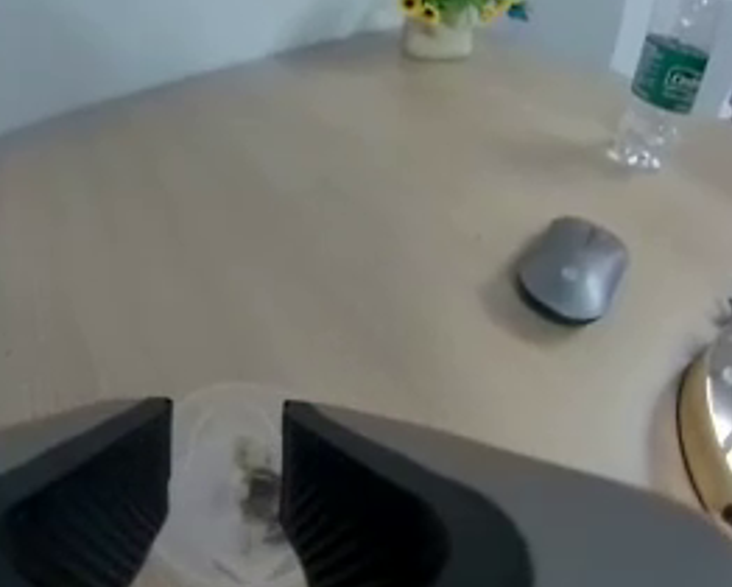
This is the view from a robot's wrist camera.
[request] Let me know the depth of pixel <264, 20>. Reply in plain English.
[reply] It's 553 millimetres away.
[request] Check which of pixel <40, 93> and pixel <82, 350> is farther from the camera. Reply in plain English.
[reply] I'd go with pixel <40, 93>.
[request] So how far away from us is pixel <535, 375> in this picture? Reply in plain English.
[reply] I'd say 251 millimetres.
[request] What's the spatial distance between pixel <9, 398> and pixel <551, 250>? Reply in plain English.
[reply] Straight line: 360 millimetres.
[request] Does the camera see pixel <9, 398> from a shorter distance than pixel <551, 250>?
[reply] Yes
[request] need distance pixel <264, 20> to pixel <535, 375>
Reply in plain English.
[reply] Roughly 604 millimetres in a straight line.
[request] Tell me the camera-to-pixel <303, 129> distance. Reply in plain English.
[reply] 423 millimetres, roughly.
